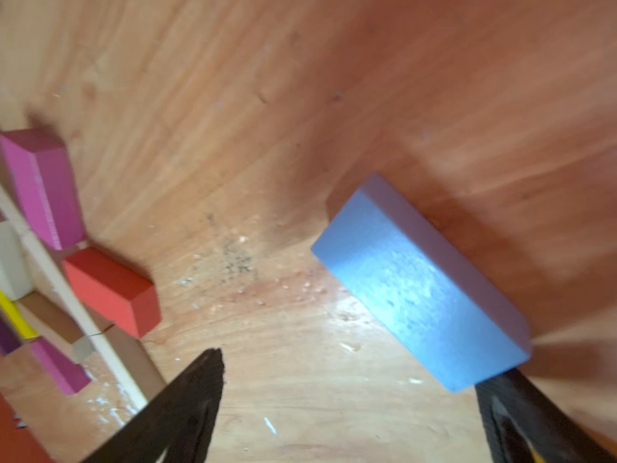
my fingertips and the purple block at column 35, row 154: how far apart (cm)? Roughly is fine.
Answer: about 19 cm
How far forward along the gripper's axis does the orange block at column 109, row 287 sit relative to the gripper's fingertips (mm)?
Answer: about 62 mm
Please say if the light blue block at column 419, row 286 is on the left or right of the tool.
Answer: right
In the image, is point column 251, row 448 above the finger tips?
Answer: no
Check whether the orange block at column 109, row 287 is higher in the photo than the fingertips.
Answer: yes
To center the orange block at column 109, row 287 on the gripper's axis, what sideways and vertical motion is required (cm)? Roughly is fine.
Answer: 14 cm to the left, then 3 cm down
